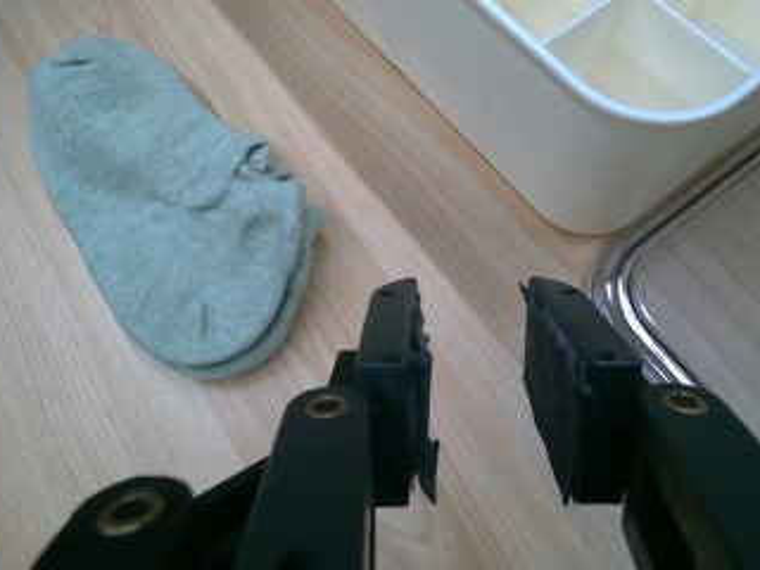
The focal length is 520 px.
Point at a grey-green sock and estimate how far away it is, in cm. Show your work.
Pixel: (179, 205)
Edge pixels: (42, 62), (282, 335)
Size in the image = sqrt((282 - 42)^2 + (335 - 62)^2) = 363 px
Physical size ≈ 14.0 cm
Distance from the camera = focal length * physical size / size in the image = 520 * 14.0 / 363 = 20.1 cm
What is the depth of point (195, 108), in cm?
21.0
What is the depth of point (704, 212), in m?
0.20
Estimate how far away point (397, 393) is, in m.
0.07
